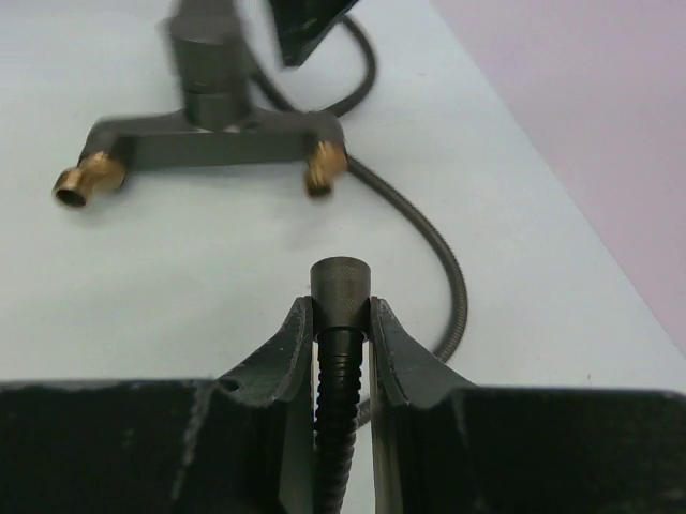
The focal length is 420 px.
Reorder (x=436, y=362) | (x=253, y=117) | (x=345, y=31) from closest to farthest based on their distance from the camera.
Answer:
(x=436, y=362), (x=253, y=117), (x=345, y=31)

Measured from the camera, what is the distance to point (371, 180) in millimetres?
401

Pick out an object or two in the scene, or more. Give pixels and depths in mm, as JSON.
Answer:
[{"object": "fitting", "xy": [214, 145], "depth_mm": 287}]

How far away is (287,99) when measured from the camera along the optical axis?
1.357 ft

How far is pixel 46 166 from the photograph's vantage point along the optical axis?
0.907ft

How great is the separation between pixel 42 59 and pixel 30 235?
152mm

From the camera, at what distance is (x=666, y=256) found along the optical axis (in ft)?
1.749

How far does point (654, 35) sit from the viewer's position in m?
0.485

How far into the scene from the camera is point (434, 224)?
16.64 inches

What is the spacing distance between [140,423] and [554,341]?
0.452 meters

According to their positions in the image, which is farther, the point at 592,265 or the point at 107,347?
the point at 592,265

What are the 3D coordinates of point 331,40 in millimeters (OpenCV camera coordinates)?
(-19, -264, 500)

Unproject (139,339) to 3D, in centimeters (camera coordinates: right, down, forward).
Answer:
(-12.7, 4.9, 25.4)

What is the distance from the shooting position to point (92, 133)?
271 mm

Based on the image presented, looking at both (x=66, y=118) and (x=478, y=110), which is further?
(x=478, y=110)

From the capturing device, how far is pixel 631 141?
529 mm

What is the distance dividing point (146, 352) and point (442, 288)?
0.249m

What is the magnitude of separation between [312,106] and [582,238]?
0.380 meters
